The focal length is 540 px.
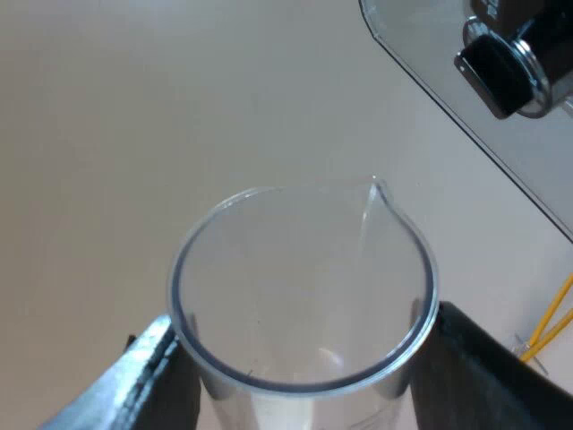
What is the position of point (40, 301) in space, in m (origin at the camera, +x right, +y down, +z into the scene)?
(-0.293, 0.085, 0.635)

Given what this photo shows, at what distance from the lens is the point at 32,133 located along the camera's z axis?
63.0cm

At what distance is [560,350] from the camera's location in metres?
0.879

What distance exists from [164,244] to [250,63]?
24.0 centimetres

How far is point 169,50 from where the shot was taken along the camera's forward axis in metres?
0.647

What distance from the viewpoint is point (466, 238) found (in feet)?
2.872

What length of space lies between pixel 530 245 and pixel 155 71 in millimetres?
655

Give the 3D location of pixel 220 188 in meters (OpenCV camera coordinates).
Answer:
(-0.088, -0.048, 0.653)

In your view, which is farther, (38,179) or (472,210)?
(472,210)

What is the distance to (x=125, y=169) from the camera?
0.636 meters

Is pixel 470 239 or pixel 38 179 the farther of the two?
pixel 470 239

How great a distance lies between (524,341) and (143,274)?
620 mm

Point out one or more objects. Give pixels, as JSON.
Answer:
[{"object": "spout", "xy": [378, 184]}, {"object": "measuring glass", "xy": [295, 287]}, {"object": "transparent bean hopper", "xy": [466, 107]}]

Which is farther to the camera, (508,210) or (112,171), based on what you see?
(508,210)

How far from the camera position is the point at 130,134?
64.0 cm

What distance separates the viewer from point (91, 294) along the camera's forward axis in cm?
63.5

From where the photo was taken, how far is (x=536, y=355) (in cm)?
87.4

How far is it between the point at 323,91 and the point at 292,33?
77 millimetres
